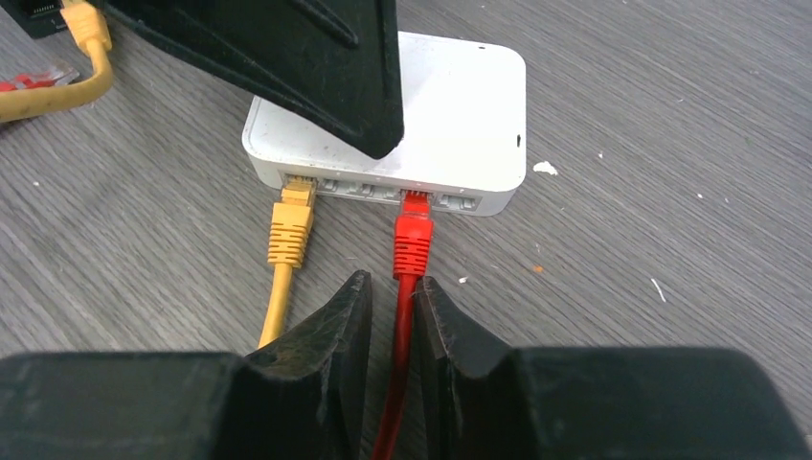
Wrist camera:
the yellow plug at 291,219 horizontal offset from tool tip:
left 35 millimeters
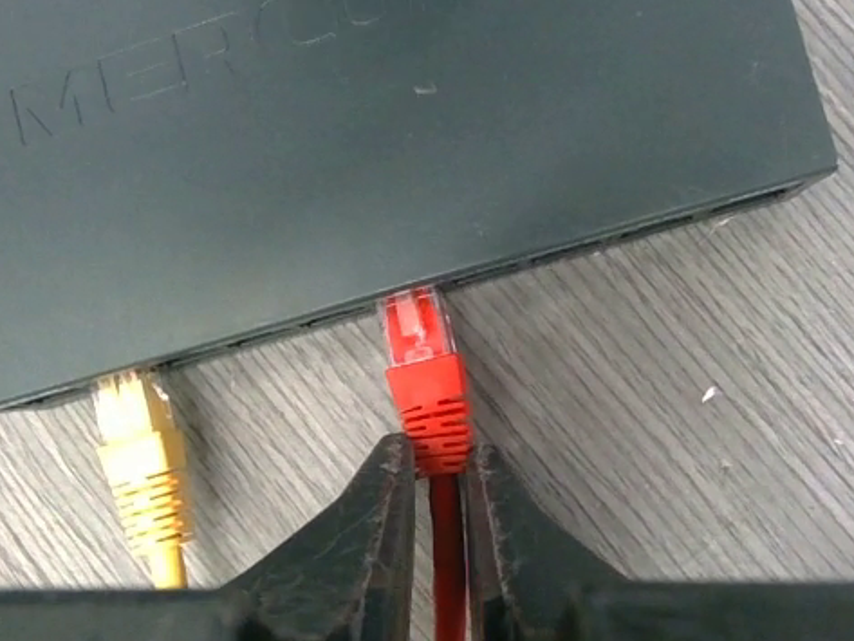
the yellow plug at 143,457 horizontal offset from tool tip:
left 55 millimeters
